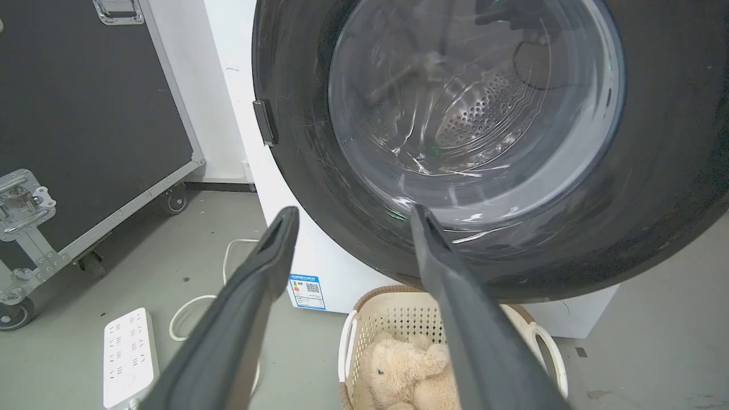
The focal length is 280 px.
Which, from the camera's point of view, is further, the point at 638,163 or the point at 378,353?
the point at 378,353

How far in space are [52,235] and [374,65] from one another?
0.887 meters

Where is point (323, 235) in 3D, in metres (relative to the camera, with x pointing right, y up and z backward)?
(-0.070, -0.069, -0.502)

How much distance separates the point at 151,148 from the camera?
3.068ft

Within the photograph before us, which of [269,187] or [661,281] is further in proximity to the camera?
[661,281]

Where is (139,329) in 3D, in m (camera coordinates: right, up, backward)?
(-0.523, -0.311, -0.633)

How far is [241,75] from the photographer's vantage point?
375 mm

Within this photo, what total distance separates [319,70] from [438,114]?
17.0cm

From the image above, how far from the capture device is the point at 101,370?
579 mm

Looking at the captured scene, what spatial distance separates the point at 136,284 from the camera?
802 millimetres

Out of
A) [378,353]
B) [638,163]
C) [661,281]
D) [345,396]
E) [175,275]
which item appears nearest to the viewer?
[638,163]

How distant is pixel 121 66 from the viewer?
0.800 metres

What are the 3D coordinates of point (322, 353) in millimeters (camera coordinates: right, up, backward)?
(-83, -324, -575)

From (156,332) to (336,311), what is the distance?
0.447 metres

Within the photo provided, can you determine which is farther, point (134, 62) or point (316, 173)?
point (134, 62)

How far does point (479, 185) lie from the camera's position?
1.356 feet

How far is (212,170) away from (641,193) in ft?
4.381

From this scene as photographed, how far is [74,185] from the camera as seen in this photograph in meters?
0.705

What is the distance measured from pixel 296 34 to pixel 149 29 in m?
0.903

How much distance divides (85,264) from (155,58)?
687 mm

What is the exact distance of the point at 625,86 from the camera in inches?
10.73

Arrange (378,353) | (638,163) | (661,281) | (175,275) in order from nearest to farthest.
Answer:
(638,163) < (378,353) < (661,281) < (175,275)

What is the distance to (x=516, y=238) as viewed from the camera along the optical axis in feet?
1.237
